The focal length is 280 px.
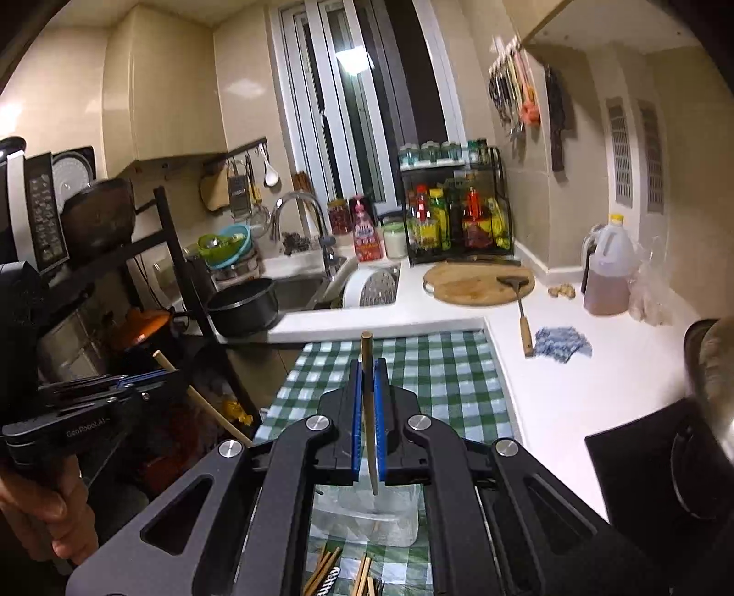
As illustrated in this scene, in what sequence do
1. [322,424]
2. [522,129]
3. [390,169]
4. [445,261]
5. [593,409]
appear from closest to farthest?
[322,424] → [593,409] → [522,129] → [445,261] → [390,169]

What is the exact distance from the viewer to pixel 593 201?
1.817 ft

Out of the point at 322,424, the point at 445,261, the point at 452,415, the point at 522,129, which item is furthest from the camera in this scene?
the point at 445,261

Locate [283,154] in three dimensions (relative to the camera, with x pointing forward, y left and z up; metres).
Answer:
(1.105, 0.374, 0.653)

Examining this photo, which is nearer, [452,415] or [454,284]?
[452,415]

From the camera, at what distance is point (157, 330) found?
629mm

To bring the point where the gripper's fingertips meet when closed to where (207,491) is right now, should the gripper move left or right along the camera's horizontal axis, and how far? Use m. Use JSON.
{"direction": "left", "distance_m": 0.044}

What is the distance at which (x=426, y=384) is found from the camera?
0.558 meters

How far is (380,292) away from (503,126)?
746 millimetres

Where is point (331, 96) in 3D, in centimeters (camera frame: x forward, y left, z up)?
(104.5, 16.3, 94.0)

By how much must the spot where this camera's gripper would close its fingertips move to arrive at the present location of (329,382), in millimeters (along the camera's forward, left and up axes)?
(494, 87, -151)

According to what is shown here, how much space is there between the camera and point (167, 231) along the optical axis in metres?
0.641

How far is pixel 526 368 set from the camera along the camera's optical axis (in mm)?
456

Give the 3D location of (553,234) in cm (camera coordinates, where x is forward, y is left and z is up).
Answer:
(63.3, -50.7, 18.0)

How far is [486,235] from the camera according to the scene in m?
0.959

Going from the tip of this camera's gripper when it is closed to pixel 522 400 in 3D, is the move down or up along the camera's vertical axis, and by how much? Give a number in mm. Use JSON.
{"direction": "down", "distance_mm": 130}

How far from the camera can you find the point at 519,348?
20.20 inches

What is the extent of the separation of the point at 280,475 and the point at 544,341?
565 millimetres

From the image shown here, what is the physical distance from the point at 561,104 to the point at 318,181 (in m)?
1.095

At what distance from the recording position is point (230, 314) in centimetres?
70.3

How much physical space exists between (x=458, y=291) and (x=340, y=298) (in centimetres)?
40.8

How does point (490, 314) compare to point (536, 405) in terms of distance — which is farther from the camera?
point (490, 314)

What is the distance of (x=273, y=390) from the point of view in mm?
915

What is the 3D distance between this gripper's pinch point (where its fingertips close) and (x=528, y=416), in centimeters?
37.3

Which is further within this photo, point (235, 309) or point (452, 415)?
point (235, 309)

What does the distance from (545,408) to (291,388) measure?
529 millimetres

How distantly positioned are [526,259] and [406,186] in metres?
0.522
